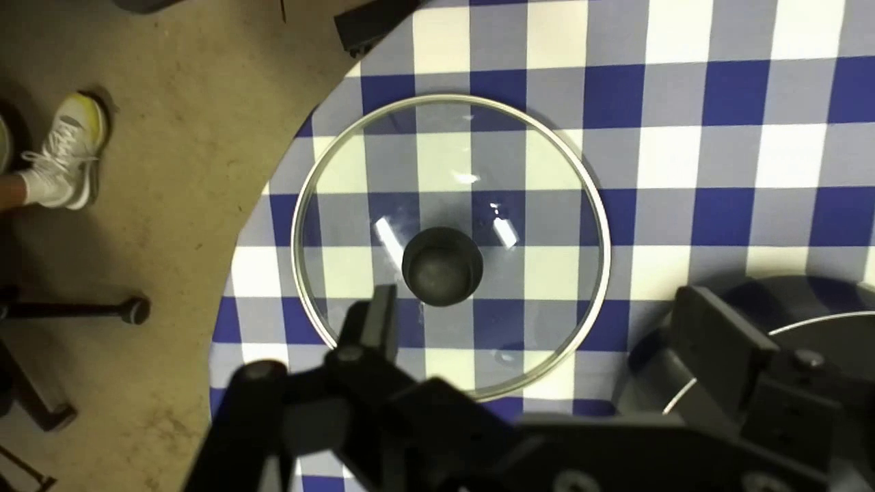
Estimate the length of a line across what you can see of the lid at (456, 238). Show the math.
Physical size ≈ 25.0 cm
Edge pixels: (304, 184), (604, 292)
Apparent size = √((604 − 304)² + (292 − 184)²) = 319 px
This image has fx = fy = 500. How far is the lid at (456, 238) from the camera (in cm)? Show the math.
Distance from the camera = focal length × physical size / apparent size = 500 × 25.0 / 319 = 39.2 cm
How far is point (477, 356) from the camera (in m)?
0.419
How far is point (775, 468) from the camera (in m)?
0.076
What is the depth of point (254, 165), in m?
1.152
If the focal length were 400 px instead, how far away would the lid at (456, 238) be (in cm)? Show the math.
Distance from the camera = focal length × physical size / apparent size = 400 × 25.0 / 319 = 31.3 cm
